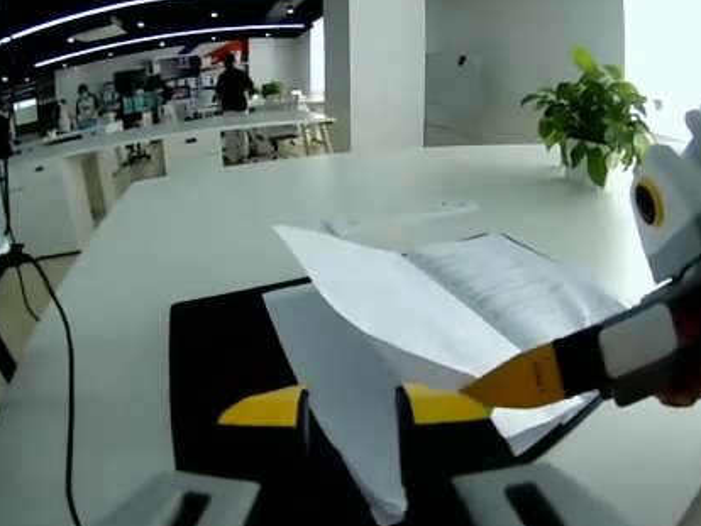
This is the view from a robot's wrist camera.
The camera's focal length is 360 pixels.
Prompt: Of the surface at (178, 188) and the surface at (488, 496), which lies nearer to the camera?
Response: the surface at (488, 496)

Prompt: Check: the surface at (65, 70) nearer than 2.2 m to camera?
Response: no

Prompt: Quick one: how much further out is the surface at (534, 0) than the surface at (600, 22), in m?
Response: 0.444 m

Prompt: The surface at (537, 169) — depth, in m?
Response: 0.968 m

Prompt: Quick check: how far is the surface at (488, 496) from the surface at (600, 22), in m?
Response: 2.976 m

Prompt: Give me the range from the camera to the surface at (574, 452). Report lengths in m.
Response: 0.200 m

Prompt: Between the surface at (65, 70) and the surface at (574, 452), how far is it, in m?
Response: 7.584 m

Prompt: How long would a straight line from the surface at (534, 0) to the surface at (178, 188) be, in m?
Response: 3.107 m

